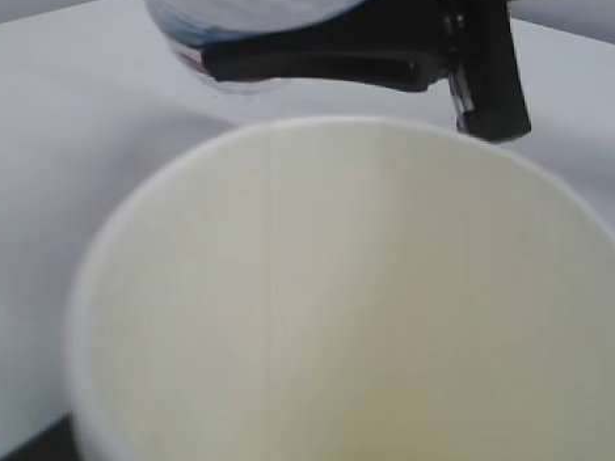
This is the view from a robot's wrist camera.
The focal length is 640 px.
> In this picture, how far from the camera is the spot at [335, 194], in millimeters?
109 millimeters.
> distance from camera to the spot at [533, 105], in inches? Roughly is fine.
16 inches.
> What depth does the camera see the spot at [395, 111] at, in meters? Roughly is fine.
0.37 meters.
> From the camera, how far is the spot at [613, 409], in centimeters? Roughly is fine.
8 centimeters.
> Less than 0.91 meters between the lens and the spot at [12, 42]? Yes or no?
Yes.
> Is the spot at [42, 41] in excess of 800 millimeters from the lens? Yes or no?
No.
